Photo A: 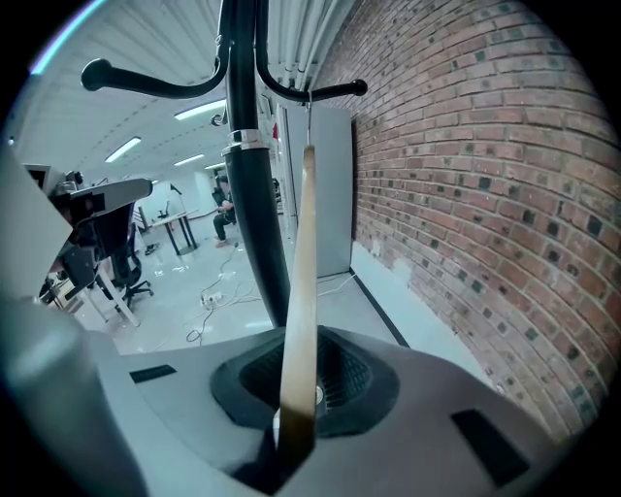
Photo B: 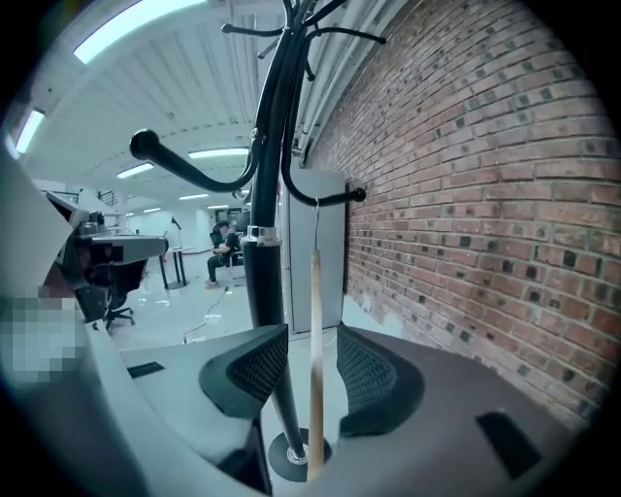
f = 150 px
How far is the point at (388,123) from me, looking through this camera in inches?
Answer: 26.5
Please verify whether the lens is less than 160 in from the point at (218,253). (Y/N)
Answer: Y
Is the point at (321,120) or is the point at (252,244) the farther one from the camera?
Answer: point at (321,120)
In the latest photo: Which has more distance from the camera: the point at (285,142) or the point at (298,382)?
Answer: point at (298,382)
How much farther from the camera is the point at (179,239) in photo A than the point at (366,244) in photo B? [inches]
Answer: 70.7
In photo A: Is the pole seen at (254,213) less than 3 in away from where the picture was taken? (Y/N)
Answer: N
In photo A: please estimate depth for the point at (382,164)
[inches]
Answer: 31.5
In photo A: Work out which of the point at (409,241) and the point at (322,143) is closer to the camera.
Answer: point at (409,241)
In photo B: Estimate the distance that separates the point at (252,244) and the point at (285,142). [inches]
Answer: 5.3
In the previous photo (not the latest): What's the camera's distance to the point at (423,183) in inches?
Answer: 21.6
